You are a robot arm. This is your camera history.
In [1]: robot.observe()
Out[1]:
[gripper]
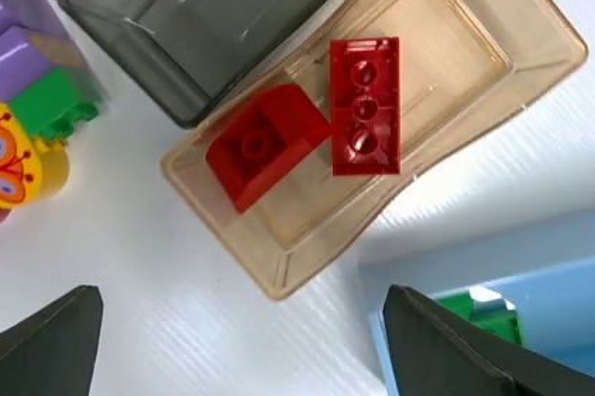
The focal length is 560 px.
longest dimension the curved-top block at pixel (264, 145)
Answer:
60 mm
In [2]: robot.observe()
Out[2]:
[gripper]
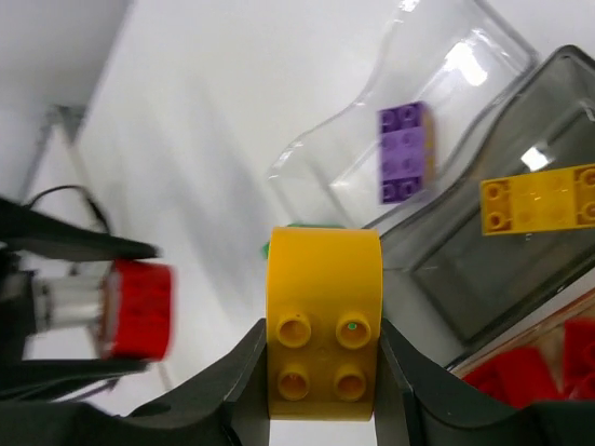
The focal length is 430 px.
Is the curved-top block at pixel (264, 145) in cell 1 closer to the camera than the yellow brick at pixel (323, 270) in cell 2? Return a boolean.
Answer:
false
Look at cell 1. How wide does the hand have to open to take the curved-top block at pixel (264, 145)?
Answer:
38 mm
